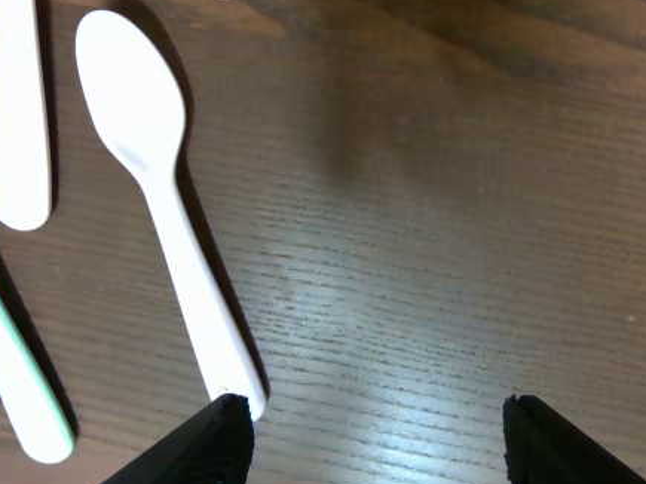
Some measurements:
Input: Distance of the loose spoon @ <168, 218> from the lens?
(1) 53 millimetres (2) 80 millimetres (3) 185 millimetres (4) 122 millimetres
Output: 3
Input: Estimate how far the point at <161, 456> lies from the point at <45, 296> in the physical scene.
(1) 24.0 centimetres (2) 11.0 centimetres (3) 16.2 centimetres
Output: 3
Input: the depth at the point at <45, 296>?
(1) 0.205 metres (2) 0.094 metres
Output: 1
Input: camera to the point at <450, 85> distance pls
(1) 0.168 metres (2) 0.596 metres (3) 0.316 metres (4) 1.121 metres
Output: 1
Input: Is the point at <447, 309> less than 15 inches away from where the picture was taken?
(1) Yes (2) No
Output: 1
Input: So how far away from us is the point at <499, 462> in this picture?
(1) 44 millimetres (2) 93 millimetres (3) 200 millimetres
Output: 3
